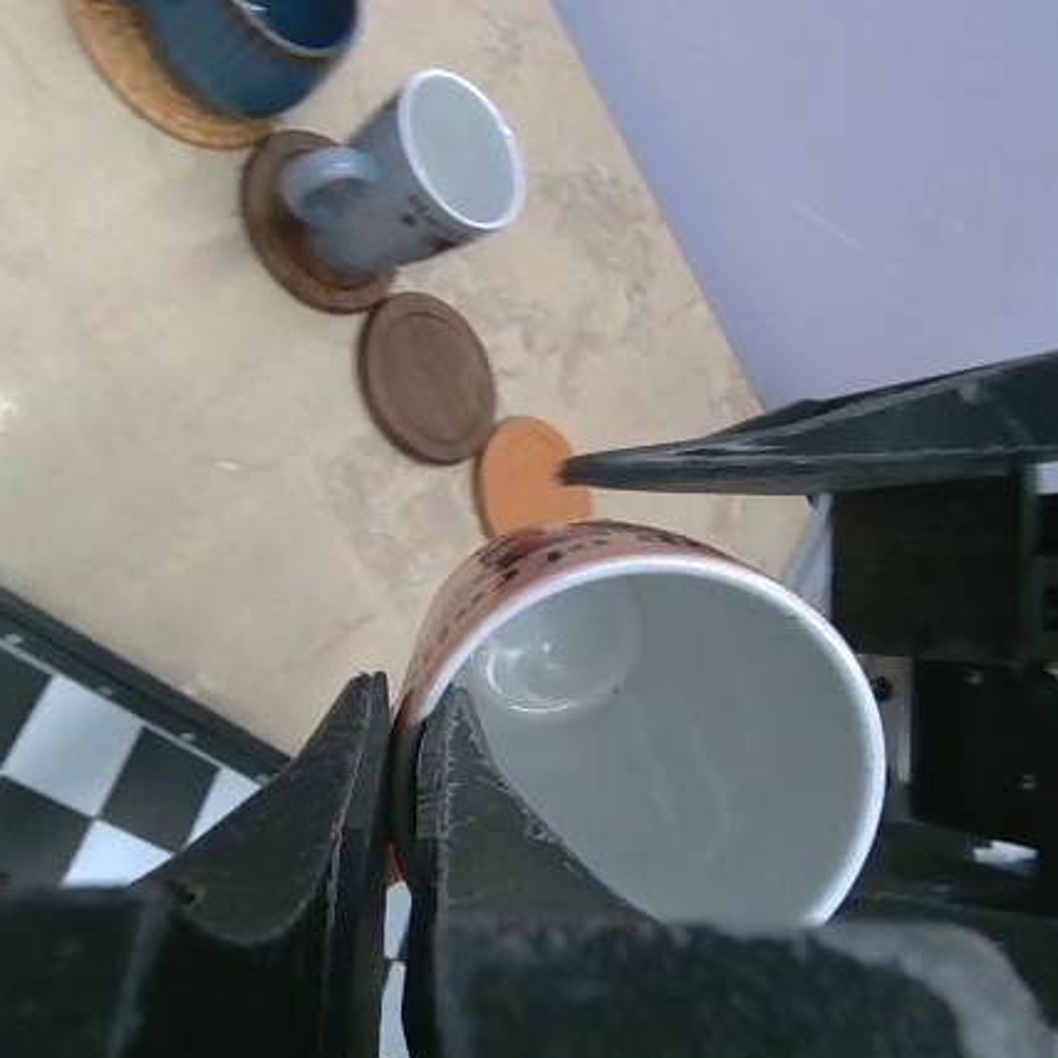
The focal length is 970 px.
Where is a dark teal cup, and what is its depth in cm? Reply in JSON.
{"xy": [253, 21], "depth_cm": 36.7}
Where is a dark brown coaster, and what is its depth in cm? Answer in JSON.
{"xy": [429, 387], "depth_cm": 49.0}
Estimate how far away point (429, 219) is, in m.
0.395
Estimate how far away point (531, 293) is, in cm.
57.0
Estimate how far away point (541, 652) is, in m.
0.179
